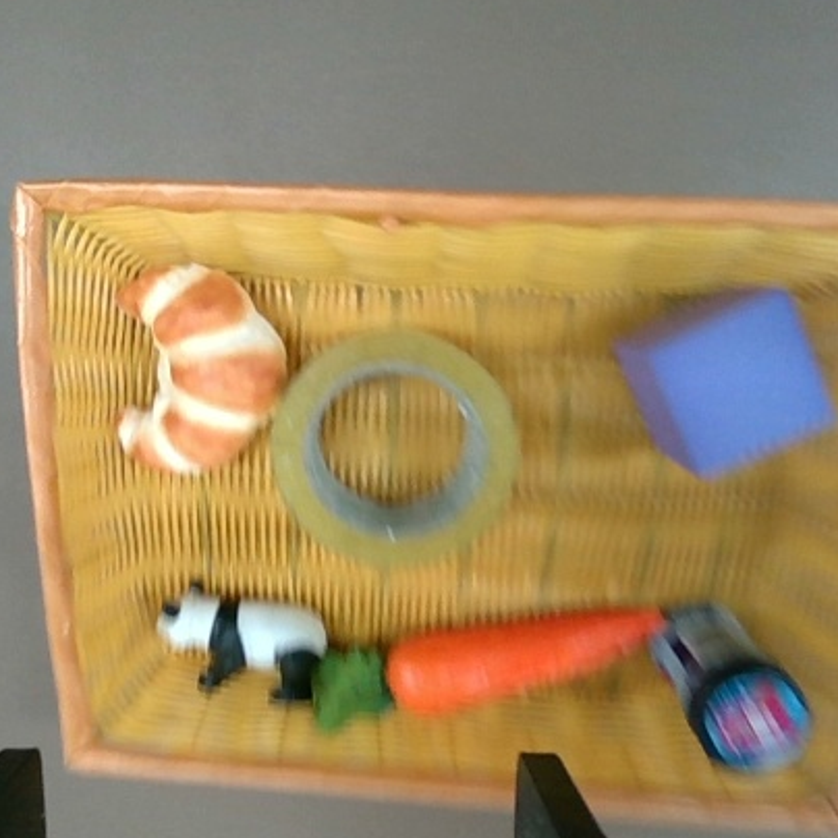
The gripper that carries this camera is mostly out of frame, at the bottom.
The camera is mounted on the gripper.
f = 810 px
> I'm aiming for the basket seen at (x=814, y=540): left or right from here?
right
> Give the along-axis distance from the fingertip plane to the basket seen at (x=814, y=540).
22.6 cm
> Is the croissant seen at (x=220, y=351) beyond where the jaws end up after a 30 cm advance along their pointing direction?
no
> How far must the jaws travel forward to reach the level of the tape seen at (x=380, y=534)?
22.2 cm
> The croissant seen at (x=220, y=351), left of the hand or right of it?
left
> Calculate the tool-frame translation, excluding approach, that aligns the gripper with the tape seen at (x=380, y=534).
right 3.4 cm, then up 2.5 cm
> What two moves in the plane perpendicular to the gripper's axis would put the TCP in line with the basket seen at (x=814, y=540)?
right 24.5 cm, then up 2.1 cm
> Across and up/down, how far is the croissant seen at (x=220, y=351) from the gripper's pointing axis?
left 3.9 cm, then up 11.0 cm
